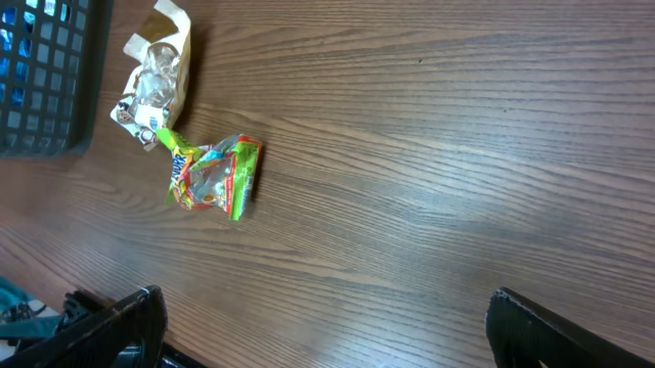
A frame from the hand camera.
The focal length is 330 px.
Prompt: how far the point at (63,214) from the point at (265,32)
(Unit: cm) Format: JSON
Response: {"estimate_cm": 52.8}

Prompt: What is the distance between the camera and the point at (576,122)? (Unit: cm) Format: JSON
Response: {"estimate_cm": 30.7}

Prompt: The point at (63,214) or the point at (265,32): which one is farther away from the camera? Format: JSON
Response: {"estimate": "point at (63,214)"}

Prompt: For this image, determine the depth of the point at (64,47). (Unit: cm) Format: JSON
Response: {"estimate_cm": 52.8}

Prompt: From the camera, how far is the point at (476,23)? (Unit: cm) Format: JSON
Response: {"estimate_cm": 34.7}

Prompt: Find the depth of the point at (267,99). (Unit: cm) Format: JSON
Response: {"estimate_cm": 45.0}

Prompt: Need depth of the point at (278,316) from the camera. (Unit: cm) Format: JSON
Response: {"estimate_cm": 42.8}

